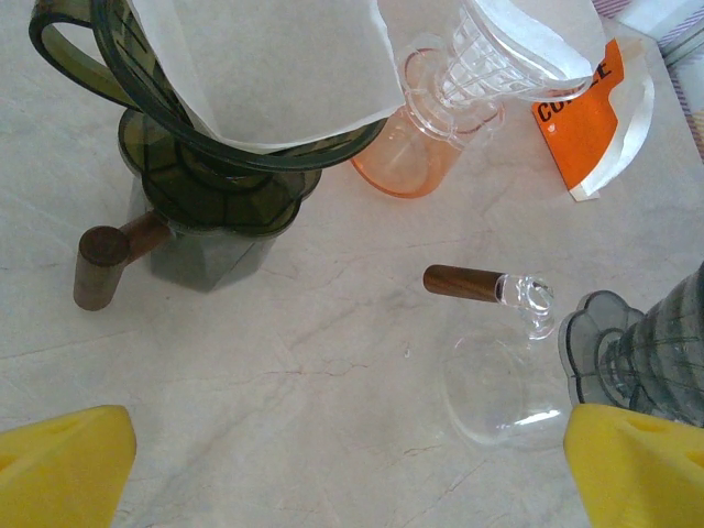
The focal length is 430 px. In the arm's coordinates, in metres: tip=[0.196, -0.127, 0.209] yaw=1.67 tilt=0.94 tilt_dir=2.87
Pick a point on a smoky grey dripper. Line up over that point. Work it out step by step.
Smoky grey dripper: pixel (638, 341)
Spot straight below the gripper: (203, 440)
Gap right in the picture ≈ 0.185 m
Gap up in the picture ≈ 0.044 m
Picture right, in the arm's axes = (cos(yaw), sin(yaw)) = (cos(1.67), sin(1.67)) = (-0.099, 0.995)
Picture up, in the arm's axes = (-sin(yaw), cos(yaw)) = (-0.995, -0.099)
Move = gap right × picture right + gap up × picture up = 0.185 × (-0.099, 0.995) + 0.044 × (-0.995, -0.099) = (-0.062, 0.180) m
Target = tip + move = (0.196, -0.127) + (-0.062, 0.180) = (0.134, 0.053) m
Distance to move = √((-0.062)² + 0.180²) = 0.190 m
Lined up before moving (within 0.02 m)? 0.190 ≥ 0.02, so no
